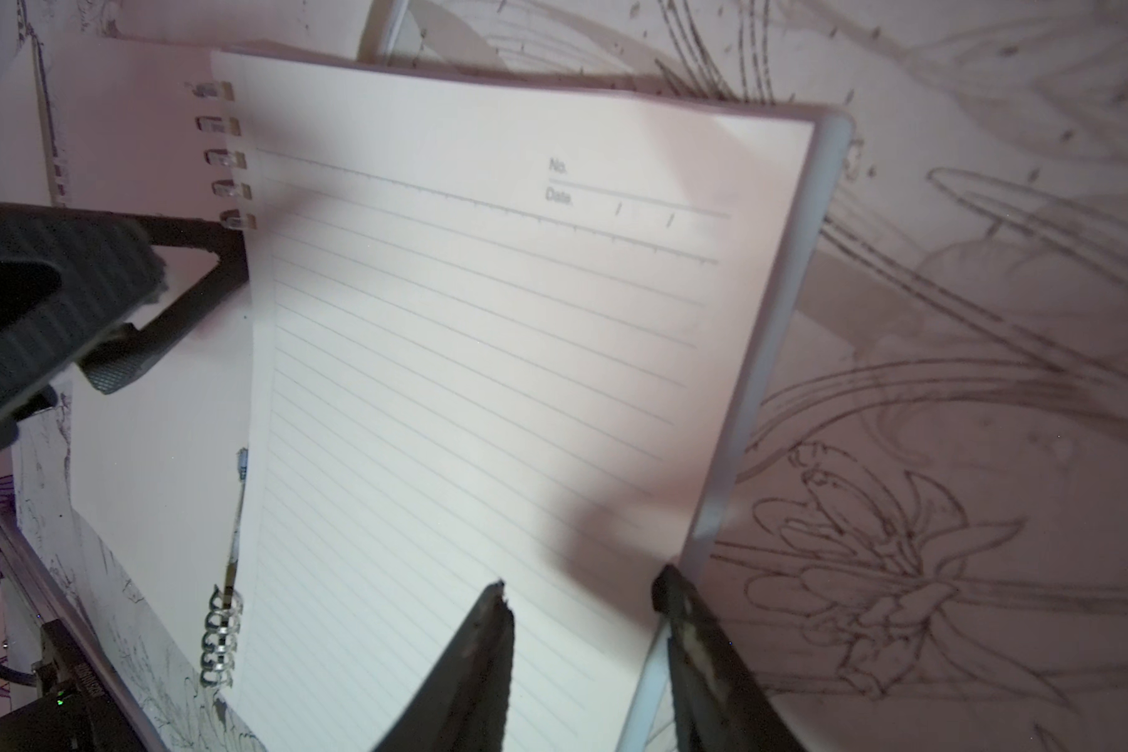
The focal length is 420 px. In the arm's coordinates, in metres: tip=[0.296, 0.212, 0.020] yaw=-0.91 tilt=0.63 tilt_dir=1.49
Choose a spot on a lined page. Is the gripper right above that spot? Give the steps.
Lined page: at (512, 252)
Going straight down, the gripper lands at: (613, 583)
Error right in the image ≈ -0.023 m
Error up in the image ≈ 0.076 m
Image right, in the arm's axes = (cos(yaw), sin(yaw)) = (cos(-0.91), sin(-0.91)) = (0.614, -0.790)
Image up, in the arm's axes = (-sin(yaw), cos(yaw)) = (0.790, 0.614)
Move = error right · image right + error up · image up = -0.023 · (0.614, -0.790) + 0.076 · (0.790, 0.614) = (0.046, 0.065) m
Goal = tip + move = (0.296, 0.212) + (0.046, 0.065) = (0.342, 0.277) m
Distance to move = √(0.046² + 0.065²) = 0.080 m
Lined up (within 0.02 m)? 0.080 ≥ 0.02, so no
